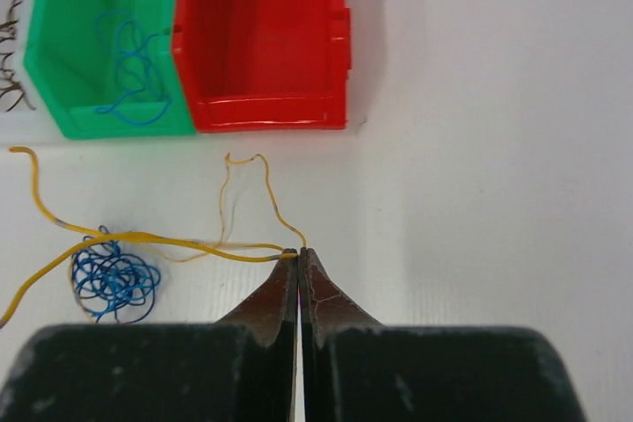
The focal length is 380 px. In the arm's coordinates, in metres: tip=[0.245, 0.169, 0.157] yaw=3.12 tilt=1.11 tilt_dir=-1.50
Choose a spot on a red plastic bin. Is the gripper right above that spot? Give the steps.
Red plastic bin: at (261, 50)
Spot straight below the gripper: (336, 273)
Gap right in the image ≈ -0.062 m
Gap up in the image ≈ 0.196 m
Image right, in the arm's axes = (cos(yaw), sin(yaw)) = (cos(3.12), sin(3.12)) = (-1.000, 0.022)
Image up, in the arm's axes = (-sin(yaw), cos(yaw)) = (-0.022, -1.000)
Move = gap right × image right + gap up × image up = -0.062 × (-1.000, 0.022) + 0.196 × (-0.022, -1.000) = (0.058, -0.197) m
New position = tip + move = (0.245, 0.169) + (0.058, -0.197) = (0.303, -0.028) m
Length of the move = √(0.058² + (-0.197)²) = 0.205 m
Lined up (within 0.02 m)? 0.205 ≥ 0.02, so no
